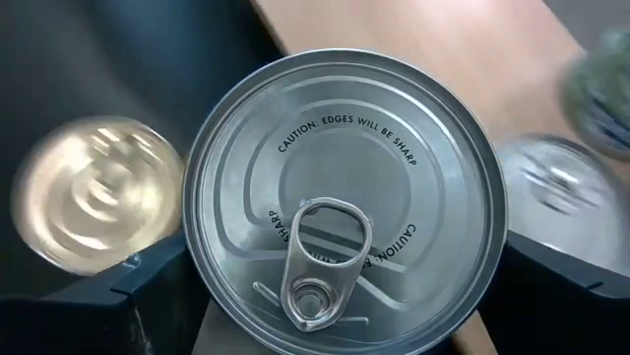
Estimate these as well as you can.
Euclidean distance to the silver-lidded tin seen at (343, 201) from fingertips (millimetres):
31
